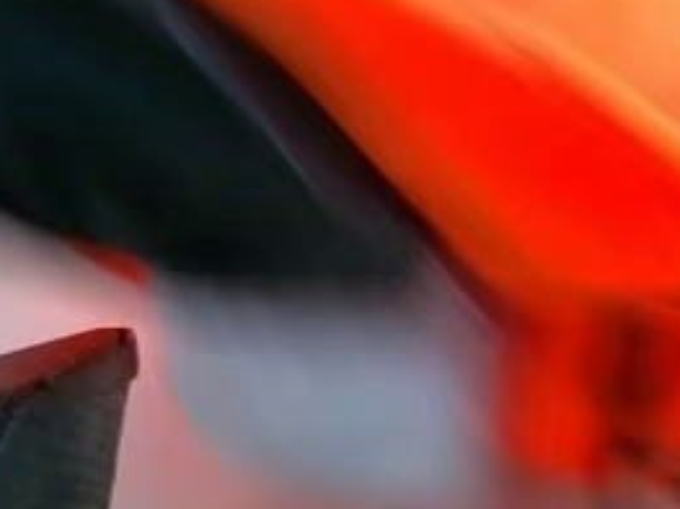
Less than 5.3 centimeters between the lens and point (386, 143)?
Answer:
No
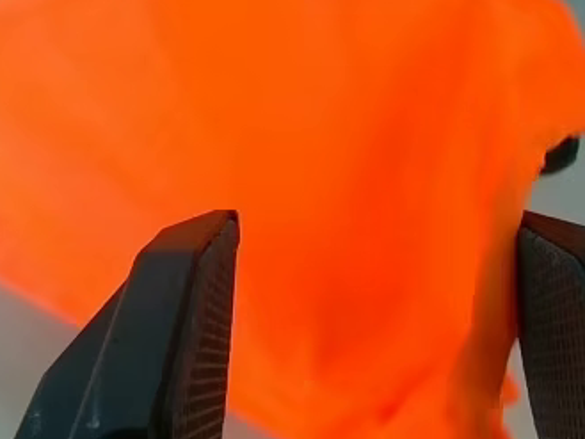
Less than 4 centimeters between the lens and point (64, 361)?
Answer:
No
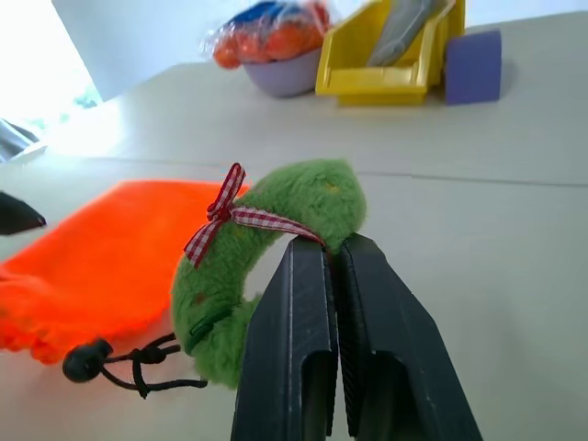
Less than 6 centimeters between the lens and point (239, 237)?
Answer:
No
